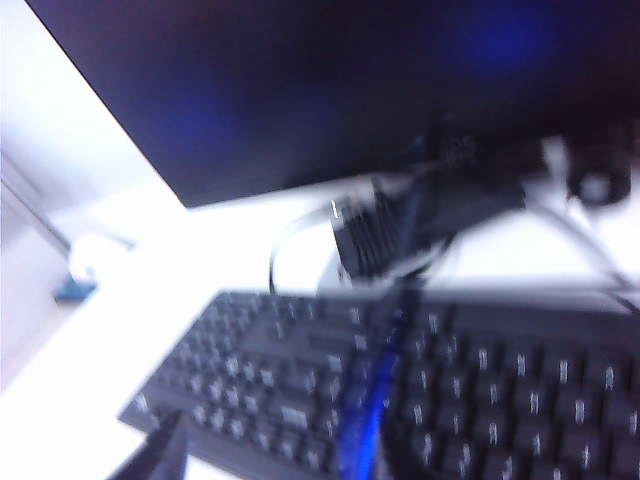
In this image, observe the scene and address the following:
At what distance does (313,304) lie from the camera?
0.35 meters

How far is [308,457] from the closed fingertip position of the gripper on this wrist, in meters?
0.18

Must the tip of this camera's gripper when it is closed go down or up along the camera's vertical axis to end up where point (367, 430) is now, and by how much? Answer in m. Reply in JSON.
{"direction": "down", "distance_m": 0.066}

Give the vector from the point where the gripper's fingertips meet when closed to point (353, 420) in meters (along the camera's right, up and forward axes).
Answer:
(0.024, -0.064, 0.159)

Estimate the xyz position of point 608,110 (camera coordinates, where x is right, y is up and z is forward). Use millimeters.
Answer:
(143, 65, 231)

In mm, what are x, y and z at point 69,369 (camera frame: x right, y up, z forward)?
(-272, -139, 486)

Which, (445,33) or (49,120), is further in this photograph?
(49,120)

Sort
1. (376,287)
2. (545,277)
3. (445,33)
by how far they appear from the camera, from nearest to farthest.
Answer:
(445,33)
(545,277)
(376,287)

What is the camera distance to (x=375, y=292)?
1.102 feet

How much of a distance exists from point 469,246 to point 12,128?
2.098ft

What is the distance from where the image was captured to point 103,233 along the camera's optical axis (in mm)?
725

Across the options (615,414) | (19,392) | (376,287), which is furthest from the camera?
(19,392)

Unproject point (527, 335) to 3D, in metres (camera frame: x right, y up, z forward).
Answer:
(0.108, -0.052, 0.245)

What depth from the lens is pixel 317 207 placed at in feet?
1.66

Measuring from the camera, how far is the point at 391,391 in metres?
0.26

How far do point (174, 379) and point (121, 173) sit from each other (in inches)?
14.01

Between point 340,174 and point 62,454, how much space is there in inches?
12.93

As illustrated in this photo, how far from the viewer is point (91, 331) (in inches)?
20.91

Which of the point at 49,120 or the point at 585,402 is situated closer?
the point at 585,402

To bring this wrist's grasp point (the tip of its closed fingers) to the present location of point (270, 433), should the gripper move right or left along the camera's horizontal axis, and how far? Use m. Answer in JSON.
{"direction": "left", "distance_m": 0.024}

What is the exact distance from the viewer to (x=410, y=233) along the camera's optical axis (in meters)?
0.35

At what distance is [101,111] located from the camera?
1.783 ft

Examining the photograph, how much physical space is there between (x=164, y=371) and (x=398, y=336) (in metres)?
0.20

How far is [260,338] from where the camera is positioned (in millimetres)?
347

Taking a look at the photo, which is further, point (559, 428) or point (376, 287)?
point (376, 287)

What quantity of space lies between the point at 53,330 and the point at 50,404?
0.31 meters
